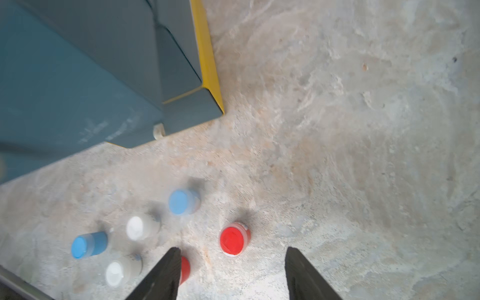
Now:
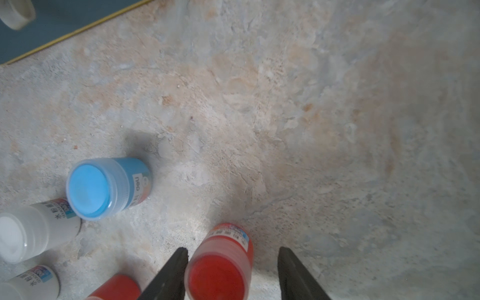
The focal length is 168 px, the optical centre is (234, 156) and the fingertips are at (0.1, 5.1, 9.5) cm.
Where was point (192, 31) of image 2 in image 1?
[222, 134]
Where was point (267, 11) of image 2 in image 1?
[253, 128]
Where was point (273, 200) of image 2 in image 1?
[259, 209]
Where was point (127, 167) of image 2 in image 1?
[192, 193]
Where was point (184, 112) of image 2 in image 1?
[217, 168]
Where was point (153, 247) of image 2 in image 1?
[199, 237]
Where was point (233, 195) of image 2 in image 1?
[240, 207]
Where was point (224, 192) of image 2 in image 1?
[236, 206]
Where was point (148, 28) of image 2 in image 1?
[202, 133]
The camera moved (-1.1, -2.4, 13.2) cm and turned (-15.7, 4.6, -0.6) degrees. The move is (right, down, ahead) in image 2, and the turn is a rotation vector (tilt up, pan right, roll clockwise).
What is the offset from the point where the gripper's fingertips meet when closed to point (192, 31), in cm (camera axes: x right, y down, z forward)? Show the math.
Same point in image 1: (222, 134)
Lens distortion: small
Corrected for the turn = (222, 134) rotated by (15.7, -4.6, 0.6) degrees = (207, 83)
Parallax in y = 83 − 31 = 52 px
Pixels from centre = 83 − 156 = -73 px
Depth = (focal length × move down − pixels from centre × move ahead) ÷ parallax = (168 × (-2.4) − (-73) × 13.2) ÷ 52 = (-403.2 − (-963.6)) ÷ 52 = 560.4 ÷ 52 = 10.8 cm
Right of the camera ≈ -2.7 cm
Down from the camera ≈ -7.5 cm
From the fingertips = (right, down, depth) − fingertips = (-2.7, -7.5, 10.8) − (0.1, 5.1, 9.5) = (-2.8, -12.6, 1.3) cm
Between the fingers? no
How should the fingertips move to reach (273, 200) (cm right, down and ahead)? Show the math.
Same point in image 1: (259, 209)
Lens distortion: small, but non-square pixels can throw off triangulation
Depth by eye ≈ 11.0 cm
Right of the camera ≈ 2.6 cm
Down from the camera ≈ 2.7 cm
From the fingertips = (right, down, depth) − fingertips = (2.6, 2.7, 11.0) − (0.1, 5.1, 9.5) = (2.5, -2.4, 1.5) cm
Between the fingers? no
